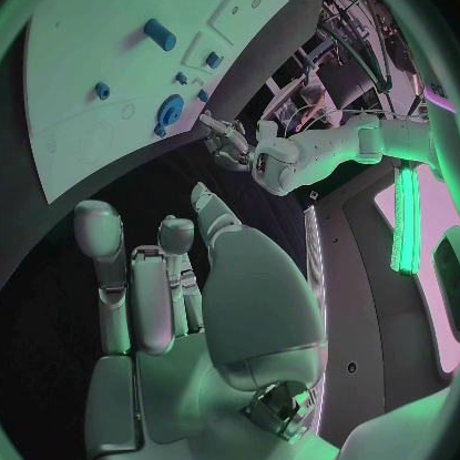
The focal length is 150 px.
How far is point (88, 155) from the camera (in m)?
0.156
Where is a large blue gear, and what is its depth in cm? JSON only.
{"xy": [169, 112], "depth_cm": 22.9}
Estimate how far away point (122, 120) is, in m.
0.168
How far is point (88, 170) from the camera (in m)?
0.174
